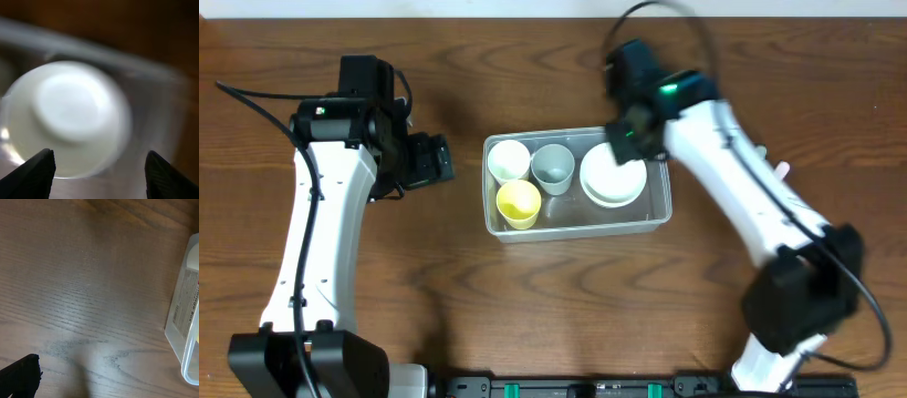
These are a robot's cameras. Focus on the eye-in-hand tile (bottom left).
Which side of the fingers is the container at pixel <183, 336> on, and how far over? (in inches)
Roughly 3.0in right for the container at pixel <183, 336>.
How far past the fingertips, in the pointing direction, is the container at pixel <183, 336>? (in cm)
10.0cm in the pointing direction.
